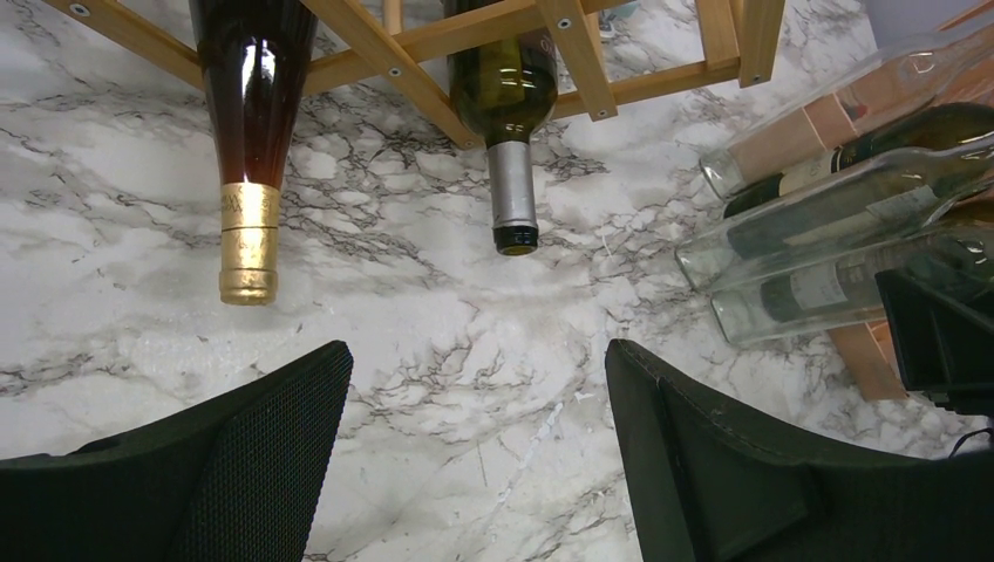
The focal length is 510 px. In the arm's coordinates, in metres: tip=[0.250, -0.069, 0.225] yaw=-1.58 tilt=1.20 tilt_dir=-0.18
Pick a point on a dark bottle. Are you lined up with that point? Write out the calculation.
Dark bottle: pixel (947, 125)
Spot straight below the gripper: (353, 399)
Gap right in the image: about 0.366 m
Gap up in the image: about 0.189 m
Image right, in the arm's axes = (cos(yaw), sin(yaw)) = (cos(-1.58), sin(-1.58)) = (-0.009, -1.000)
Image up, in the arm's axes = (-sin(yaw), cos(yaw)) = (1.000, -0.009)
Move = gap right * image right + gap up * image up = 0.366 * (-0.009, -1.000) + 0.189 * (1.000, -0.009) = (0.186, -0.368) m
Goal = tip + move = (0.250, -0.069) + (0.186, -0.368) = (0.436, -0.437) m
Length of the move = sqrt(0.186^2 + (-0.368)^2) = 0.412 m
Lined up (within 0.02 m)? 0.412 >= 0.02, so no
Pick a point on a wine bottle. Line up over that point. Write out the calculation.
Wine bottle: pixel (253, 34)
Spot straight below the gripper: (353, 399)
Gap right in the image: about -0.083 m
Gap up in the image: about 0.180 m
Image right, in the arm's axes = (cos(yaw), sin(yaw)) = (cos(-1.58), sin(-1.58)) = (-0.009, -1.000)
Image up, in the arm's axes = (-sin(yaw), cos(yaw)) = (1.000, -0.009)
Move = gap right * image right + gap up * image up = -0.083 * (-0.009, -1.000) + 0.180 * (1.000, -0.009) = (0.181, 0.081) m
Goal = tip + move = (0.250, -0.069) + (0.181, 0.081) = (0.431, 0.012) m
Length of the move = sqrt(0.181^2 + 0.081^2) = 0.198 m
Already lined up (within 0.02 m)? 0.198 >= 0.02, so no
